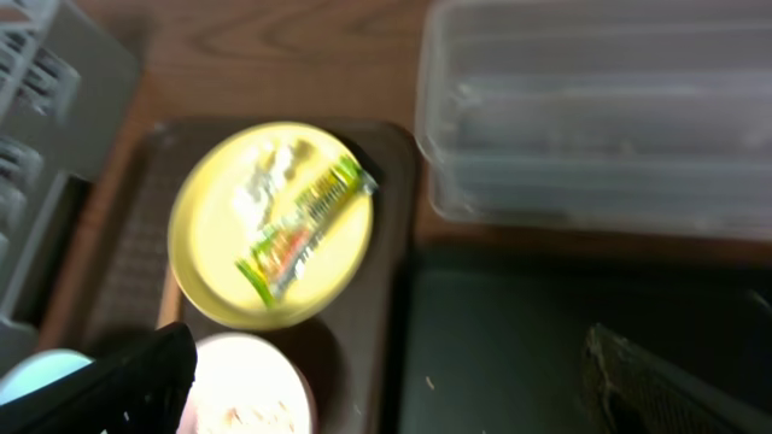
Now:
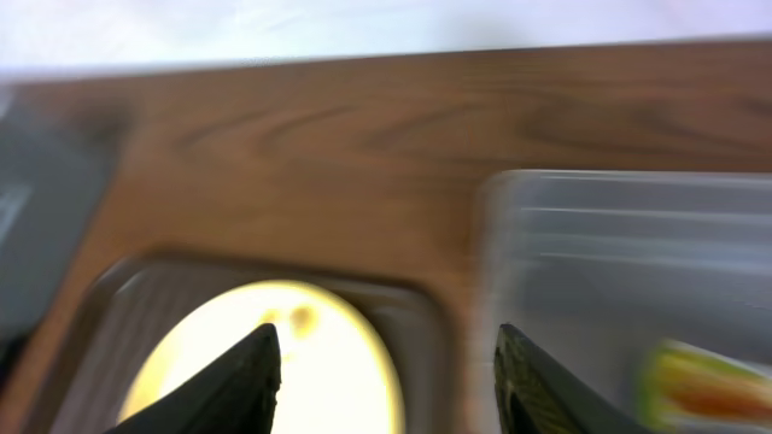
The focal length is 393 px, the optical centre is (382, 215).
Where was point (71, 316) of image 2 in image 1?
[123, 169]
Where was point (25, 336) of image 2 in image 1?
[91, 182]
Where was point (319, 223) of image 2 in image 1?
[313, 88]
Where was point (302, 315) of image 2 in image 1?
[302, 145]
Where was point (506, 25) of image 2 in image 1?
out of view
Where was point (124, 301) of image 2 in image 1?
[164, 154]
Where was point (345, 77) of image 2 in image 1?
out of view
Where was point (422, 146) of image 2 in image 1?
[395, 26]
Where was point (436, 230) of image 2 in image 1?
[404, 85]
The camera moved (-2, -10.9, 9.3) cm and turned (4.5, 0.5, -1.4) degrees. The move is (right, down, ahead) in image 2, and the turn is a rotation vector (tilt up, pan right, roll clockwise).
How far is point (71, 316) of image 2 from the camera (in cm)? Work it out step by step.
In image 1: (123, 169)
Lens distortion: small
Without the rotation = (123, 169) rotated by (-4.5, -0.5, 1.4) degrees = (121, 194)
Parallax in y = 194 - 316 = -122 px
Pixels from centre = 194 - 215 = -21 px
Depth = (focal length × move down - pixels from centre × move ahead) / parallax = (393 × (-10.9) - (-21) × 9.3) / (-122) = (-4283.7 - (-195.3)) / (-122) = -4088.4 / (-122) = 33.5 cm
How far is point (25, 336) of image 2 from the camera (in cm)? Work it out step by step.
In image 1: (91, 182)
Lens distortion: small
Without the rotation = (91, 182) rotated by (-4.5, -0.5, 1.4) degrees = (87, 206)
Parallax in y = 206 - 336 = -130 px
Pixels from centre = 206 - 215 = -9 px
Depth = (focal length × move down - pixels from centre × move ahead) / parallax = (393 × (-10.9) - (-9) × 9.3) / (-130) = (-4283.7 - (-83.7)) / (-130) = -4200 / (-130) = 32.3 cm
